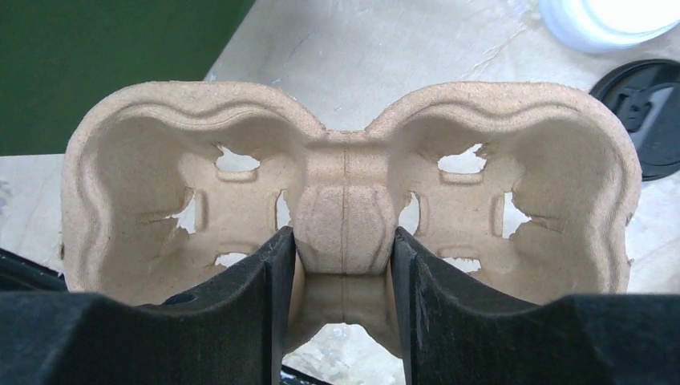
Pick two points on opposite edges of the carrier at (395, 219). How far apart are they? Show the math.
True span ≈ 20.7 cm
Opposite edges: (62, 219), (629, 219)
Span in pixels = 629 − 62 = 567 px
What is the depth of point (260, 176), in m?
0.162
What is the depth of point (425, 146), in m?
0.144
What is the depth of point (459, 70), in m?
0.268
